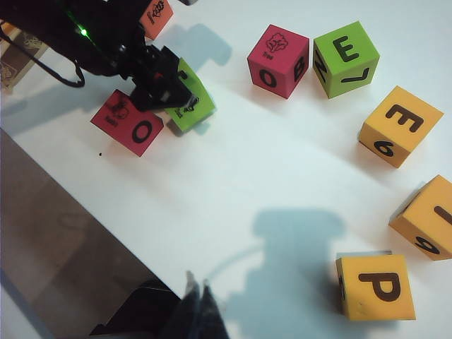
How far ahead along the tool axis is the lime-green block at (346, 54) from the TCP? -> 29.0 cm.
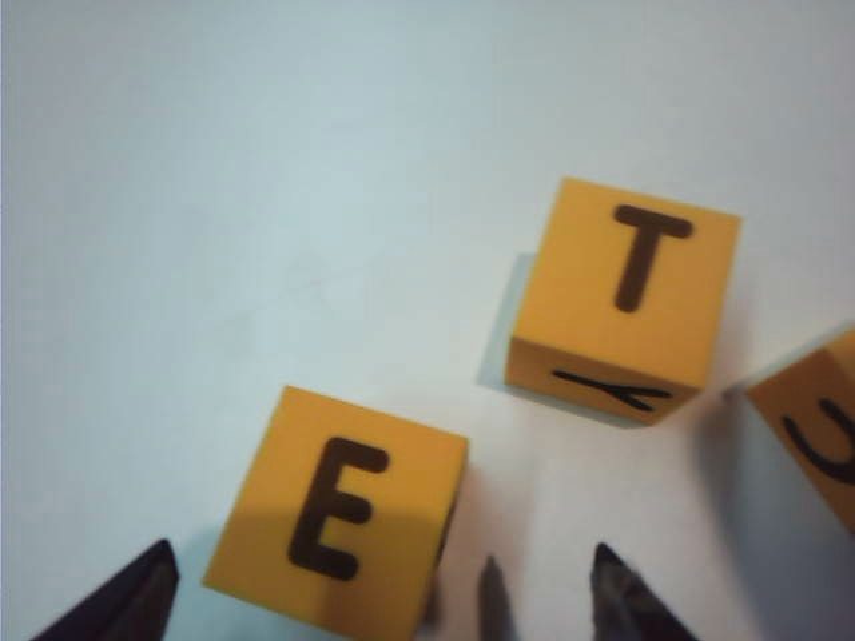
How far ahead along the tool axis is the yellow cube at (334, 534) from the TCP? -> 3.6 cm.
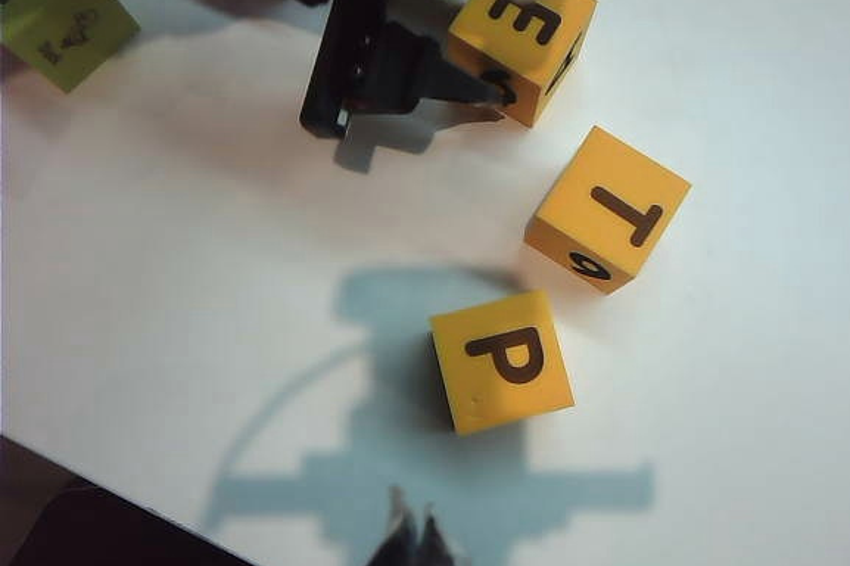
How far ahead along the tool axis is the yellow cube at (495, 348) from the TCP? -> 15.7 cm.
